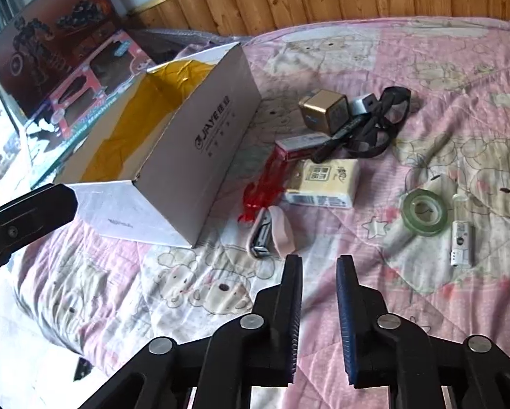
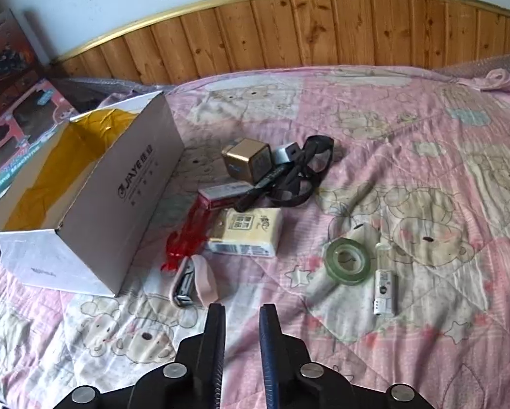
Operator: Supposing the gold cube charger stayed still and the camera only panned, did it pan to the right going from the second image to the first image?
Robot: no
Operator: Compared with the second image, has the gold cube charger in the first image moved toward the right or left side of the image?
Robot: right
